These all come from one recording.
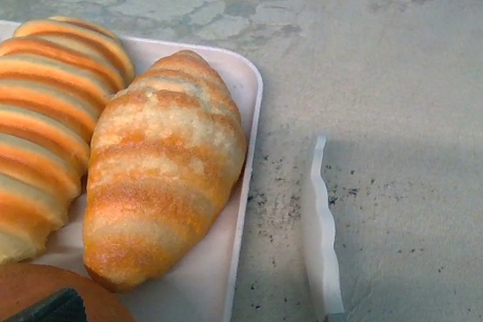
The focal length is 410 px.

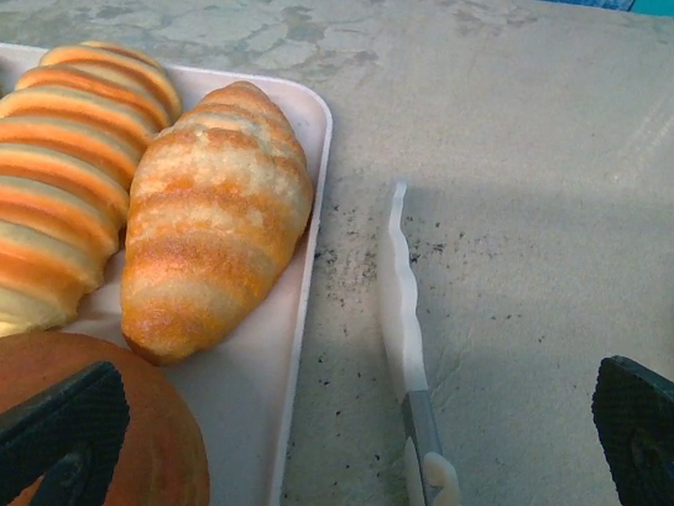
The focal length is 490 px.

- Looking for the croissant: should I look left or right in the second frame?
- Left.
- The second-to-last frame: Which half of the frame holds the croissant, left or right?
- Left.
